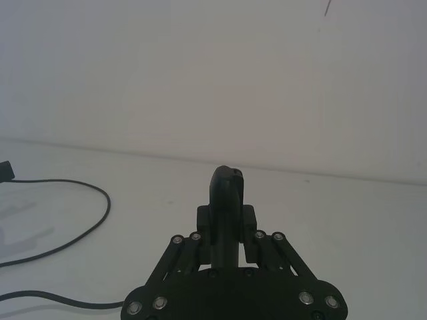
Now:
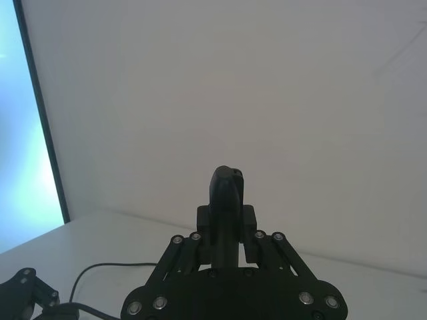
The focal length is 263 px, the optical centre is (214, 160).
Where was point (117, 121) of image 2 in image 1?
[17, 27]
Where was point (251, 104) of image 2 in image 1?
[181, 16]
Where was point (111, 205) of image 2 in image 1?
[19, 134]
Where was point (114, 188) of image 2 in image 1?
[22, 113]
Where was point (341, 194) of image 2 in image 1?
[263, 114]
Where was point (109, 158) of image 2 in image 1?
[11, 76]
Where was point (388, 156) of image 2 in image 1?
[304, 78]
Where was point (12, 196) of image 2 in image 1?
out of view
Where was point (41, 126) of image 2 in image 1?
out of view
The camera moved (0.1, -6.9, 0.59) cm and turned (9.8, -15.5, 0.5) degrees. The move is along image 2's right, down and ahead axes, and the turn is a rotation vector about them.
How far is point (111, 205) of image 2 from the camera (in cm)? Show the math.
Match in image 1: (19, 134)
Lens distortion: small
With the camera's turn undone = (19, 134) rotated by (-9.8, 15.5, -0.5) degrees = (113, 181)
Shift in y = 181 - 205 = -24 px
Pixels from centre = 181 - 160 = 21 px
Depth = (focal length * move down - pixels from centre * move ahead) / shift = (263 * (-6.9) - 21 * 0.59) / (-24) = (-1814.7 - 12.39) / (-24) = -1827.09 / (-24) = 76.1 cm
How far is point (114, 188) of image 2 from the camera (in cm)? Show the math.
Match in image 1: (22, 113)
Lens distortion: small
With the camera's turn undone = (22, 113) rotated by (-9.8, 15.5, -0.5) degrees = (117, 163)
Shift in y = 163 - 188 = -25 px
Pixels from centre = 163 - 160 = 3 px
Depth = (focal length * move down - pixels from centre * move ahead) / shift = (263 * (-6.9) - 3 * 0.59) / (-25) = (-1814.7 - 1.77) / (-25) = -1816.47 / (-25) = 72.7 cm
